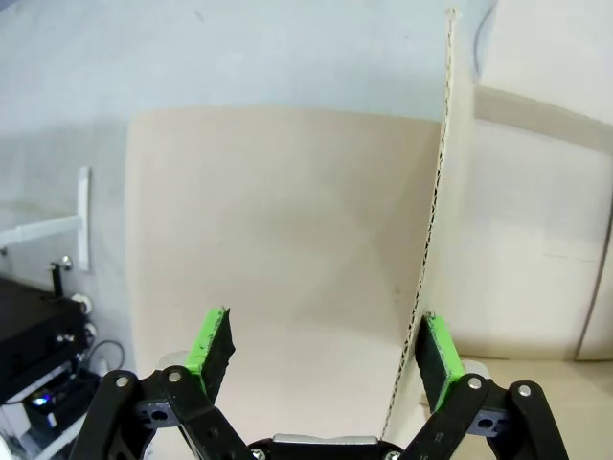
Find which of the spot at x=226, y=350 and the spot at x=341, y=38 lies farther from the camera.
It's the spot at x=341, y=38.
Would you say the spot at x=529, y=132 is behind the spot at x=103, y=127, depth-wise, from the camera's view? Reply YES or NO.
NO
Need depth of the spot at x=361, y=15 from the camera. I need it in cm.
Roughly 104.0 cm.
